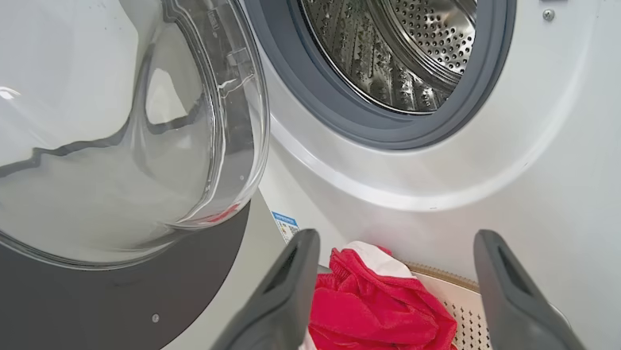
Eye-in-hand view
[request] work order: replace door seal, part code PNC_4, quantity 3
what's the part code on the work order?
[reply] PNC_4
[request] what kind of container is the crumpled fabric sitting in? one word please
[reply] basket
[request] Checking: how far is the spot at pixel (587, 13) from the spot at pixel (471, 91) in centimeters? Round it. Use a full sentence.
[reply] The vector from the spot at pixel (587, 13) to the spot at pixel (471, 91) has a length of 12 cm.
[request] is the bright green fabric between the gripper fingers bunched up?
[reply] the fabric there is bunched up, but it's mostly red, not green.
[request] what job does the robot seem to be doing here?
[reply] moving laundry at a washing machine
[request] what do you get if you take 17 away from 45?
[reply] 28
